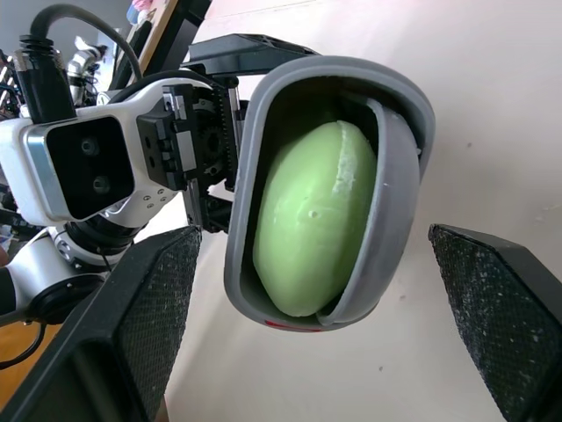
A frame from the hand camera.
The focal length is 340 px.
What is the range offset of the point at x=35, y=278 behind the point at x=379, y=292? No need to be exact. 20 cm
For the log: distance between the point at x=379, y=292 and the point at x=48, y=288? No need to be exact. 29 cm
Let me know the depth of the point at x=58, y=211. No need to be exact. 13 cm
From this vantage point, how far off is the point at x=48, y=288? No need to be exact. 28 cm
Could you estimate how far the point at x=47, y=96 is from the camera? No need to be exact. 13 cm
